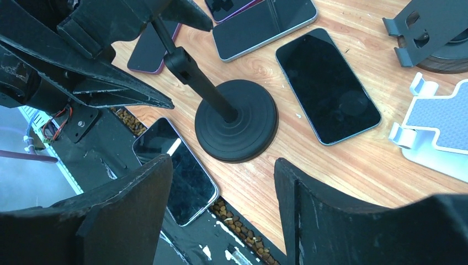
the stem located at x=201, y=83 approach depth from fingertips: 3.6 in
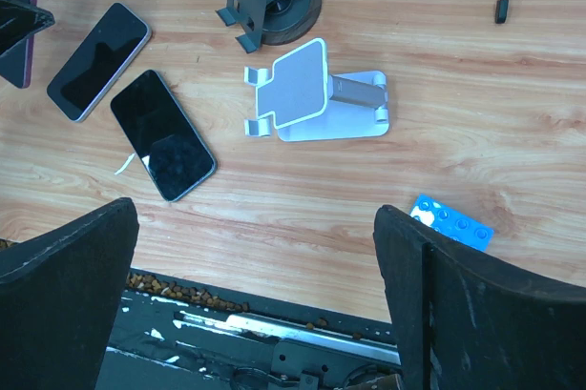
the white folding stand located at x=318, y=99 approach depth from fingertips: 6.4 in
